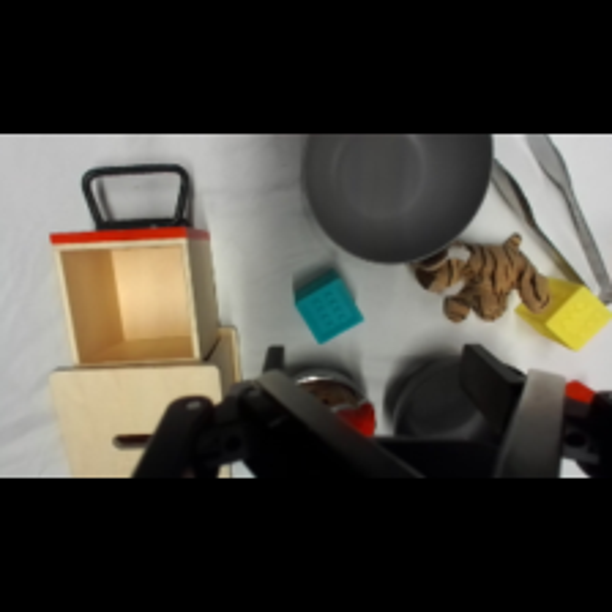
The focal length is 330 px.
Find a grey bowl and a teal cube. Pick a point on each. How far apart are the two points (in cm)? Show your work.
Grey bowl: at (386, 198), depth ≈ 37.2 cm
Teal cube: at (326, 304), depth ≈ 35.6 cm
Offset across the image ≈ 13.9 cm
Depth offset = 37.2 − 35.6 = 1.6 cm
Total distance = √(offset across the image² + depth offset²) = √(13.9² + 1.6²) = 14.0 cm
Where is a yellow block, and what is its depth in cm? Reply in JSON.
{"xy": [575, 315], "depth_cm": 36.8}
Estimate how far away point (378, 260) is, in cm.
33.6
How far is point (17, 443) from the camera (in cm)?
43.2
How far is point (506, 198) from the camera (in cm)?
37.8
